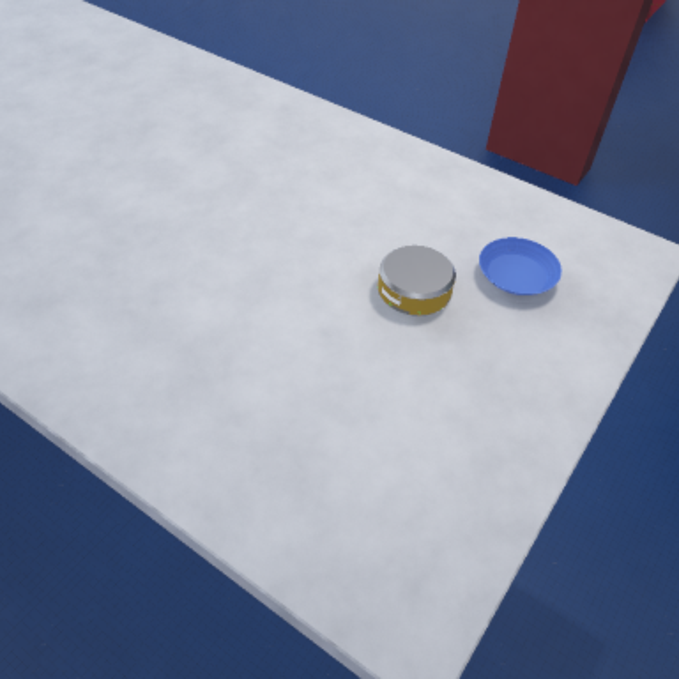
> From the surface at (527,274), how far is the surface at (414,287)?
Roughly 154 millimeters.
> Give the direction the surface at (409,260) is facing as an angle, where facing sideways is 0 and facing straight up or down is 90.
Roughly 90 degrees.
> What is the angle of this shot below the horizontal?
Roughly 49 degrees.
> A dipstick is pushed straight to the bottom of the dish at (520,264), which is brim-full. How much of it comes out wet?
Roughly 15 millimeters.
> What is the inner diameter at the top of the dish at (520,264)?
Roughly 92 millimeters.
